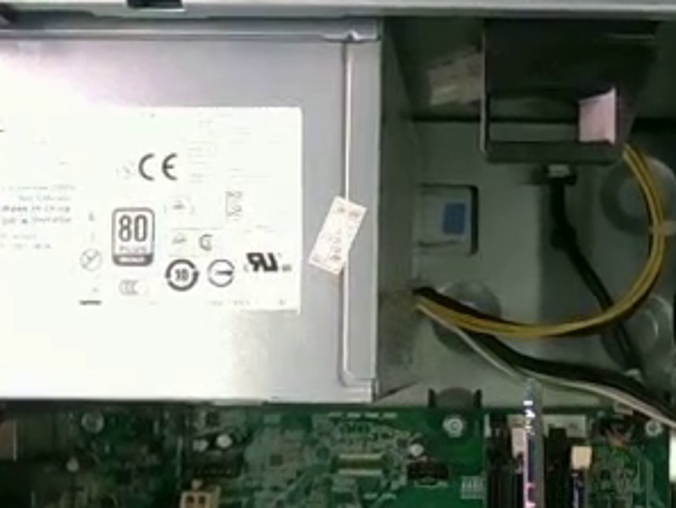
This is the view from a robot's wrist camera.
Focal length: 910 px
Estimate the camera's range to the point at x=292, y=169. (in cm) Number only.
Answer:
19.5
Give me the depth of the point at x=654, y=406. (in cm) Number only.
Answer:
30.4
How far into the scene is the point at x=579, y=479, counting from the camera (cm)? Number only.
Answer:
30.4
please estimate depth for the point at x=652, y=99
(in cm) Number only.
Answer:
28.7
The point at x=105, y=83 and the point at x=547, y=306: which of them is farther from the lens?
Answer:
point at x=547, y=306
